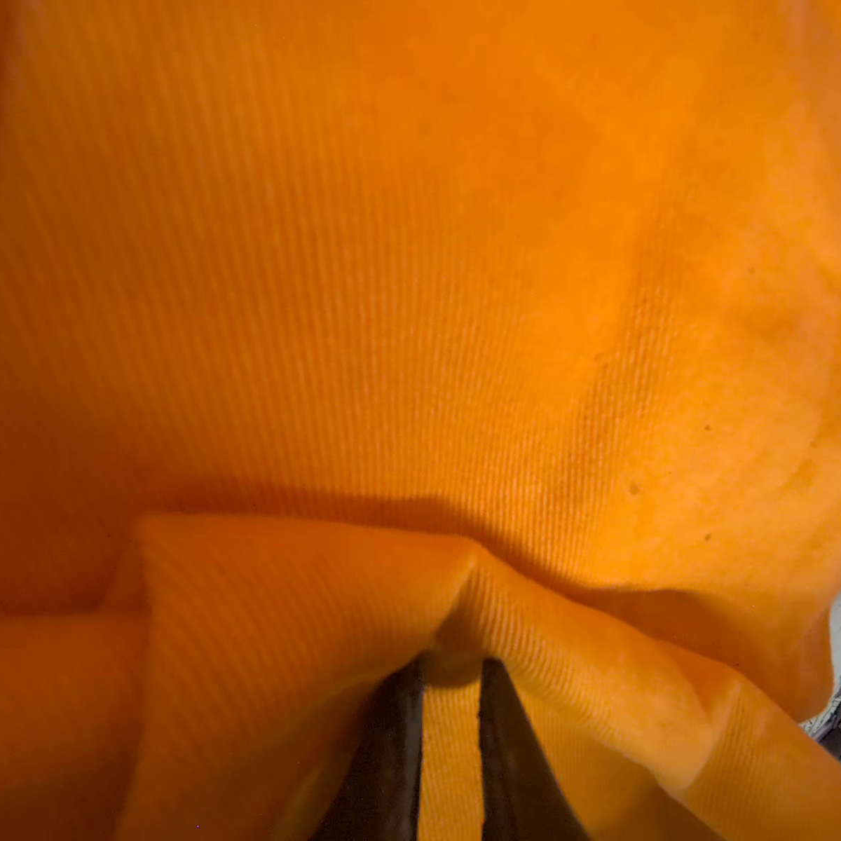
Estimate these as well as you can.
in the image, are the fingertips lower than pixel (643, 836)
No.

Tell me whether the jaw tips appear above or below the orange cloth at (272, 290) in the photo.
Below.

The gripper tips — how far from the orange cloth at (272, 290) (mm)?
78 mm.

